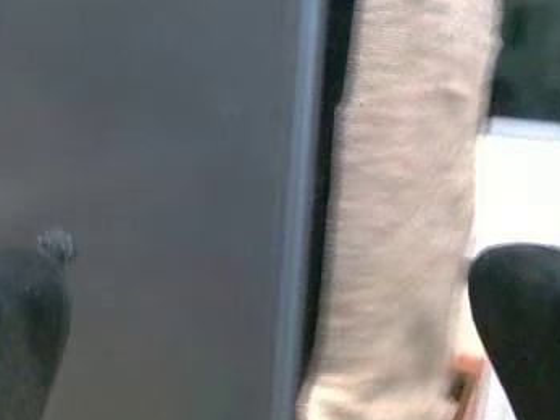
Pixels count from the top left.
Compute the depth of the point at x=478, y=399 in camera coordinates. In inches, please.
30.7 inches
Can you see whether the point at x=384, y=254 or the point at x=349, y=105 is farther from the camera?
The point at x=384, y=254
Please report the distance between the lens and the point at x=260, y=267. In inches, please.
12.0 inches
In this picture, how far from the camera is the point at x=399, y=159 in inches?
13.5 inches
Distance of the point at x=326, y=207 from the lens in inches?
12.0 inches
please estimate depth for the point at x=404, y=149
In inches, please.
13.6 inches
